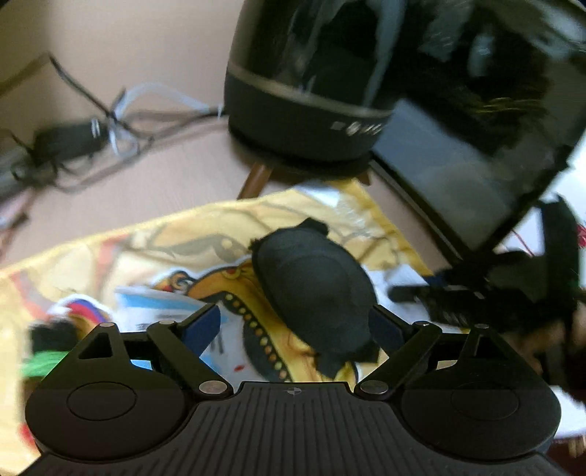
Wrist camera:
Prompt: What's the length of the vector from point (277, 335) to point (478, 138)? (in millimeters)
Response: roughly 348 millimeters

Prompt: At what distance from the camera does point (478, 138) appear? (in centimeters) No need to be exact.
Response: It's 29 centimeters away.

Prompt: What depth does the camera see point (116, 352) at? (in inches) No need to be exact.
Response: Around 3 inches.

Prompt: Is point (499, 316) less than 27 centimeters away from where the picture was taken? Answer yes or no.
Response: yes

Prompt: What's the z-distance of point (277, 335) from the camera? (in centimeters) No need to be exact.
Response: 23 centimeters or so.

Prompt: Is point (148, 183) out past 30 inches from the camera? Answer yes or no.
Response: no

